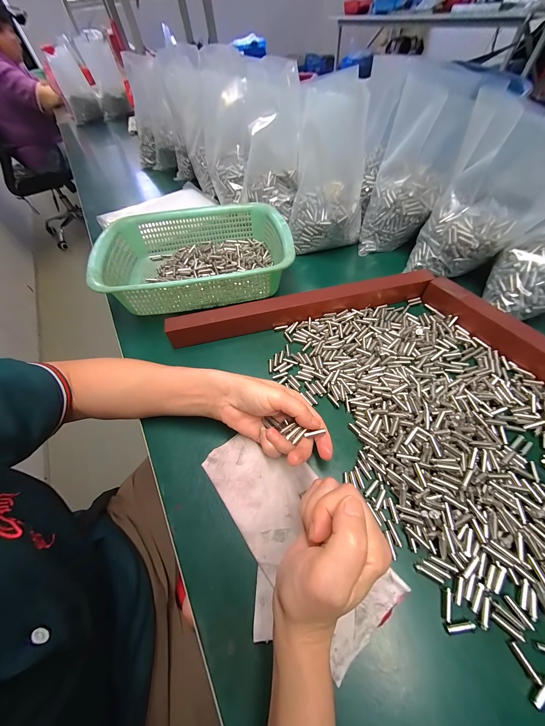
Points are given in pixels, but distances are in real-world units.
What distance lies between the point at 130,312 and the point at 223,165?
41.8cm

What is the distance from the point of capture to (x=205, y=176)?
0.625m

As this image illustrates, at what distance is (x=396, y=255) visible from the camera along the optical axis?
47.2 cm

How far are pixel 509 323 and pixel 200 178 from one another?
0.718 m

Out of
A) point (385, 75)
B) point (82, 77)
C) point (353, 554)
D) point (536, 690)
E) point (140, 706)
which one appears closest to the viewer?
point (353, 554)

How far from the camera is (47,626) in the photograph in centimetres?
16.5

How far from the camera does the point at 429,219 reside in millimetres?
398

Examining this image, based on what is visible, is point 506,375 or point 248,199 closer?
point 506,375

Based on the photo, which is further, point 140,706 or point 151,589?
point 151,589

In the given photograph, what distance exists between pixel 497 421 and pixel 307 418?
0.697ft

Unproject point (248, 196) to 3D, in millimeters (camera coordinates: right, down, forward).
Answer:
(-48, -323, 482)

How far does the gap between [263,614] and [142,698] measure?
0.222 meters

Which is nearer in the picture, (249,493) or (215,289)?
(249,493)

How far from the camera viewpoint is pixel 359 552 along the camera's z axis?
0.427 feet

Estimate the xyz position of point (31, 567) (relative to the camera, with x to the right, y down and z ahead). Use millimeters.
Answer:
(-176, 149, 181)

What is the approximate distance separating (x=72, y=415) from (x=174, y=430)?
0.393 ft

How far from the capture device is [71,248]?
203.8 centimetres

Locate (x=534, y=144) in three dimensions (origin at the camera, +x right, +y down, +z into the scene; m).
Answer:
(0.316, -0.264, 0.299)

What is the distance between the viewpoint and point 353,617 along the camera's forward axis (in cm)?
19.2

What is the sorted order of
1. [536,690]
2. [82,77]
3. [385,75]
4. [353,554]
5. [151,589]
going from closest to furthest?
[353,554], [536,690], [151,589], [385,75], [82,77]

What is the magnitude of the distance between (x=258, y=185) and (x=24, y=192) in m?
2.171

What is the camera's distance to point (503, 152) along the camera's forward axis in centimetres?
31.5

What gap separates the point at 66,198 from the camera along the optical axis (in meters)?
1.848
